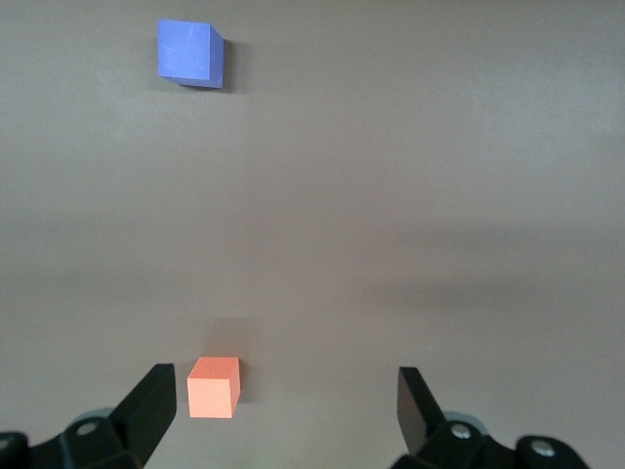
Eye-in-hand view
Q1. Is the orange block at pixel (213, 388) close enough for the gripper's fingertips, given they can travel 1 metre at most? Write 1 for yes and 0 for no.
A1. 1

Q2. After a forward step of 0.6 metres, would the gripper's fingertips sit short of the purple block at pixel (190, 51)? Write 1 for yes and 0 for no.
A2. 0

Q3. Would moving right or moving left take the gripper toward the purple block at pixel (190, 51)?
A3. left

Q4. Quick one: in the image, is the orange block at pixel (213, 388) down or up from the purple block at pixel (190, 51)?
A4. down

